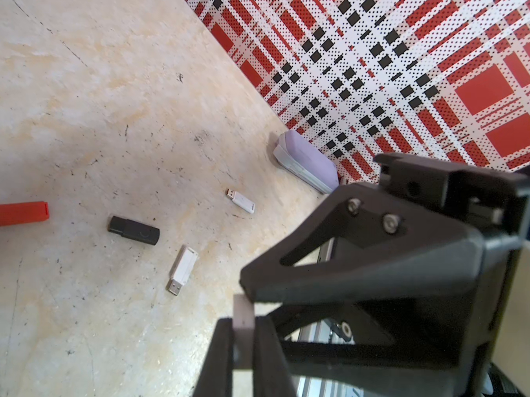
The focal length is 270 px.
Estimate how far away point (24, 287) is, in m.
0.220
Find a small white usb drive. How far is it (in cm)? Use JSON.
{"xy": [242, 305], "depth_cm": 9.7}
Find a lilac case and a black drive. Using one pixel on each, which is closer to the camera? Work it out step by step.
Lilac case: pixel (305, 167), depth ≈ 55.1 cm
Black drive: pixel (134, 229), depth ≈ 29.2 cm
Comparison: 29.2 < 55.1
Answer: black drive
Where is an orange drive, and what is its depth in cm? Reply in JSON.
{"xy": [5, 214], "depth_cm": 22.8}
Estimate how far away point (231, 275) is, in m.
0.358
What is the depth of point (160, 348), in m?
0.266
